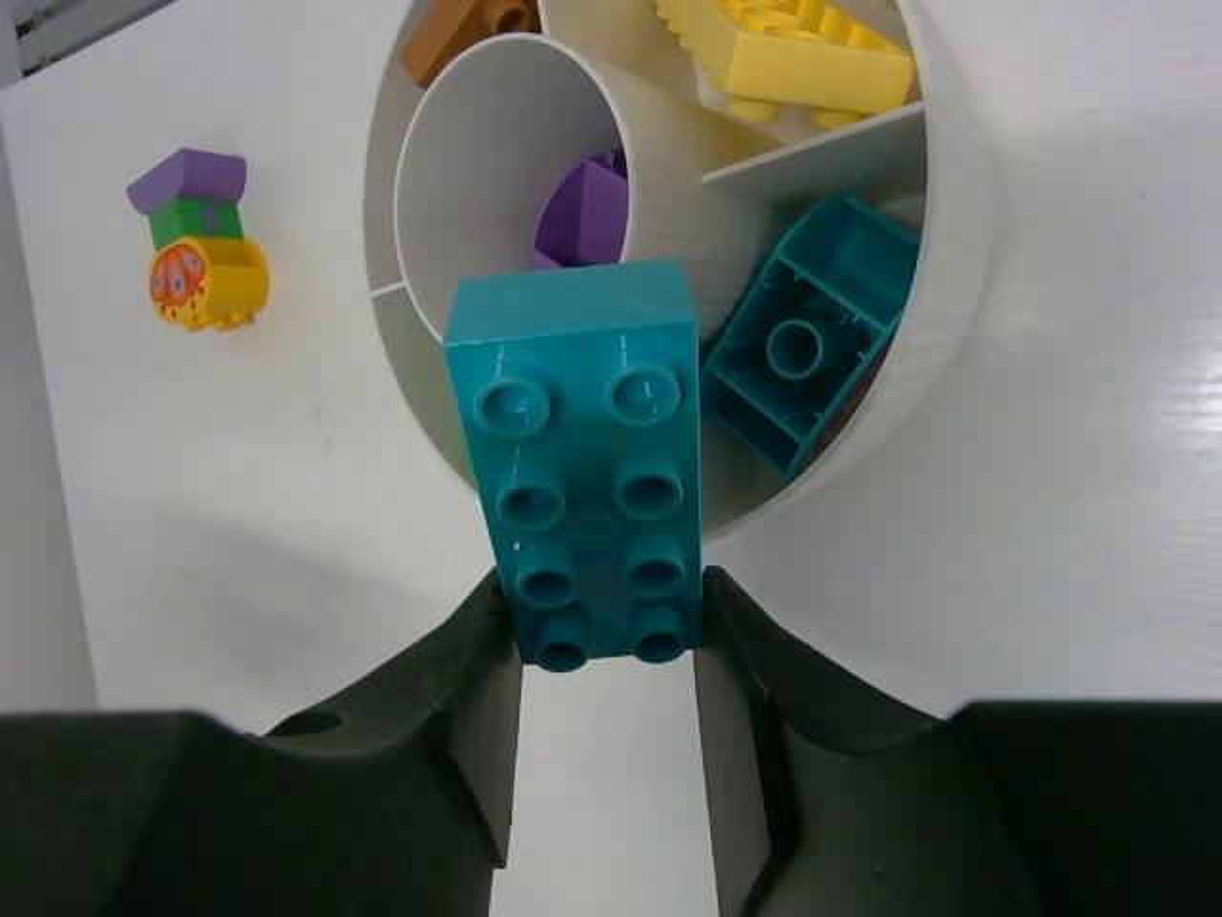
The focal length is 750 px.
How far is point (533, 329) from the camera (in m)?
0.10
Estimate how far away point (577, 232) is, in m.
0.18
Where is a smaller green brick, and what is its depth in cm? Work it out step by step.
Location: (184, 218)
Edge pixels: (152, 226), (237, 215)
Size in pixels = √((237 − 152)² + (226 − 215)²) = 86 px
Actual size ≈ 4.2 cm
Depth = focal length × actual size / size in pixels = 750 × 4.2 / 86 = 36.6 cm
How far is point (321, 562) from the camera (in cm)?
40.3
